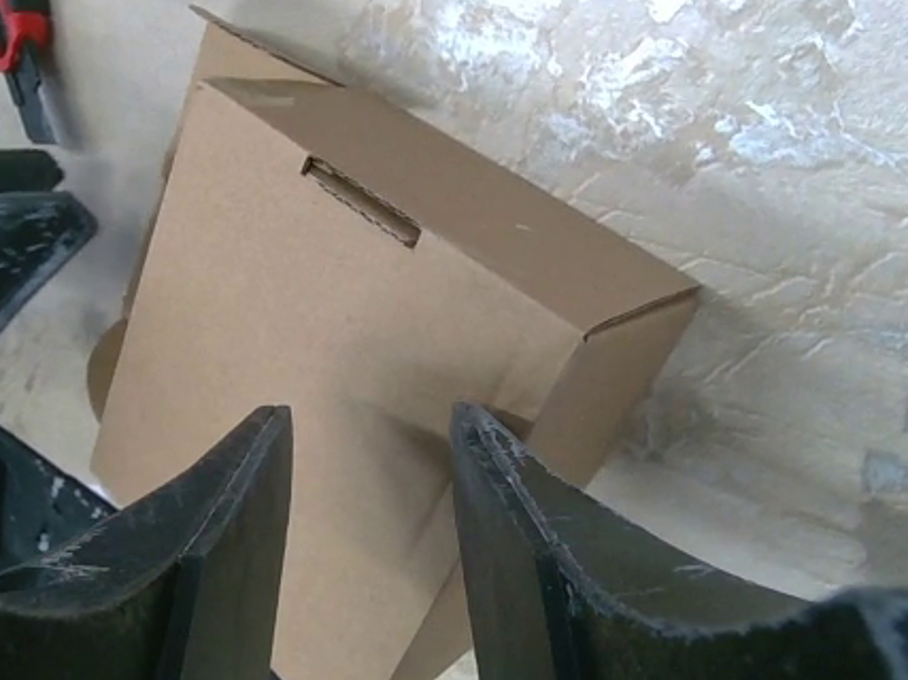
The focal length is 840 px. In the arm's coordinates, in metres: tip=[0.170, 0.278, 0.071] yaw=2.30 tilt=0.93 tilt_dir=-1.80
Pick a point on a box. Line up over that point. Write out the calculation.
Box: at (349, 270)
Spot straight below the gripper: (403, 414)
Offset right in the picture ≈ -0.012 m
Offset up in the picture ≈ 0.027 m
Picture right, in the arm's axes = (cos(yaw), sin(yaw)) = (cos(2.30), sin(2.30)) = (-0.666, 0.746)
Picture up, in the arm's axes = (-sin(yaw), cos(yaw)) = (-0.746, -0.666)
Move = offset right × picture right + offset up × picture up = -0.012 × (-0.666, 0.746) + 0.027 × (-0.746, -0.666) = (-0.012, -0.027) m
Target = tip + move = (0.170, 0.278) + (-0.012, -0.027) = (0.158, 0.251) m
Distance to move = √((-0.012)² + (-0.027)²) = 0.030 m
Already lined up (within 0.02 m)? 0.030 ≥ 0.02, so no
